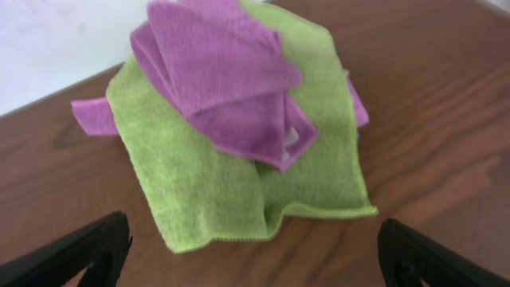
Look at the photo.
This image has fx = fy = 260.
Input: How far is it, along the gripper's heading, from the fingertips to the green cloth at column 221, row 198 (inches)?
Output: 3.5 inches
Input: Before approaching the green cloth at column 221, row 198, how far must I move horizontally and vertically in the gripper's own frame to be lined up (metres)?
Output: 0.024 metres left, then 0.048 metres down
